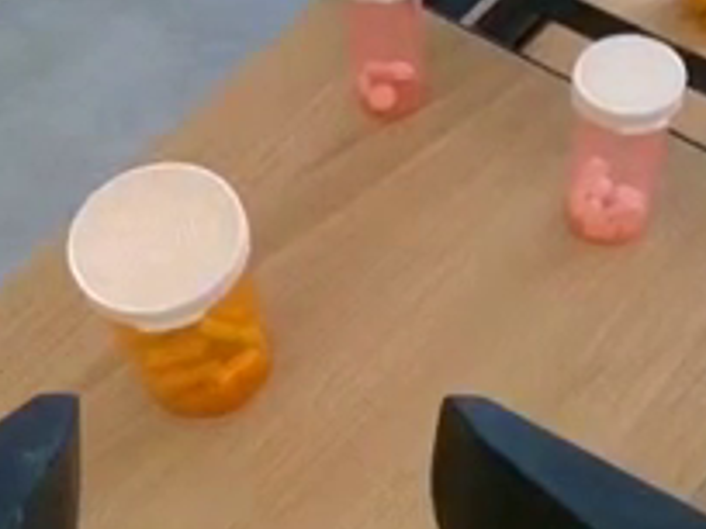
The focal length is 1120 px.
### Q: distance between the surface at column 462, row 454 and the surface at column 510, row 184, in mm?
~263 mm

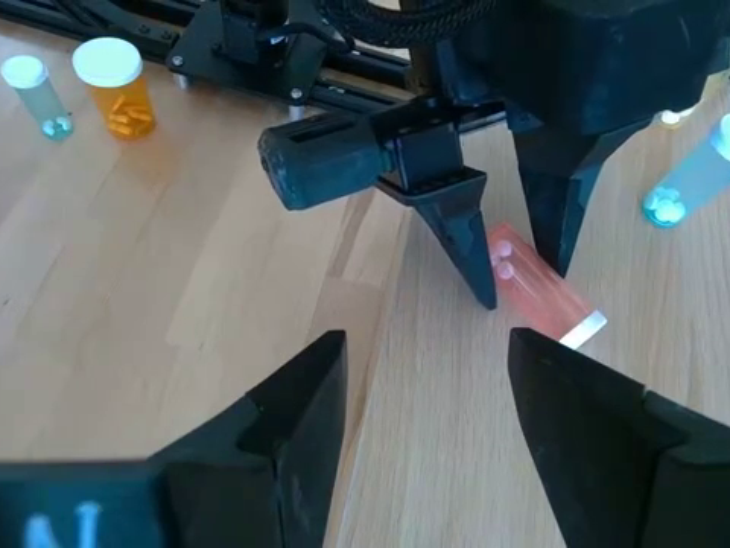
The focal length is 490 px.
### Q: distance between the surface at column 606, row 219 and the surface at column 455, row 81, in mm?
~134 mm

